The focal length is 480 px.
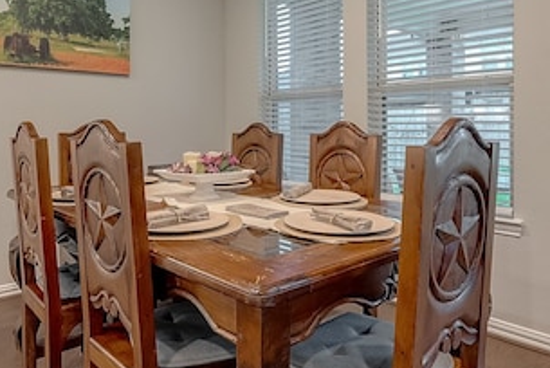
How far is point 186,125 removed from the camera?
387 centimetres

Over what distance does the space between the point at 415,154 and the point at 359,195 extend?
121 cm

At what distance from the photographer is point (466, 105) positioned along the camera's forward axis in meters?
2.64

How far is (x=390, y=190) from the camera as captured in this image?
120 inches

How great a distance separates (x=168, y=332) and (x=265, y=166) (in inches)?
53.8

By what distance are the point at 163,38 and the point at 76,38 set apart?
72cm

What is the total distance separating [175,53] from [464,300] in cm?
313

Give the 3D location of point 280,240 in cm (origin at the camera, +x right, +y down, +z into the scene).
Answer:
(1, 14, 131)

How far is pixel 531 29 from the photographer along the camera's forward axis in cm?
231

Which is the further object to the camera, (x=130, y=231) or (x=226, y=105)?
(x=226, y=105)

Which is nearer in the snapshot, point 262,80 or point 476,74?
point 476,74

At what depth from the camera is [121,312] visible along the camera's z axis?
4.18 ft

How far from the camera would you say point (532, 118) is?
2359 millimetres

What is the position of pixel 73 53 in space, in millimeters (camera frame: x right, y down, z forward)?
(-1374, -892, 3111)

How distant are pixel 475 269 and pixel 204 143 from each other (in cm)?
307

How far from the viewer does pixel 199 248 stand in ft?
4.06

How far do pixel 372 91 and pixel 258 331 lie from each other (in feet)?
7.49

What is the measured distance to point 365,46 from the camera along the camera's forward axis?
3.01m

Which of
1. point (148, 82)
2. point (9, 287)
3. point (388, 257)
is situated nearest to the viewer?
point (388, 257)

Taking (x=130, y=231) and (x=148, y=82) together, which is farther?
(x=148, y=82)

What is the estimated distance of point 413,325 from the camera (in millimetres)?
989

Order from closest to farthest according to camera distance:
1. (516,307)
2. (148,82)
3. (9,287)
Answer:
(516,307) → (9,287) → (148,82)

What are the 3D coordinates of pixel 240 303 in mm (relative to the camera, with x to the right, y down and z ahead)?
(-78, 253, 1074)
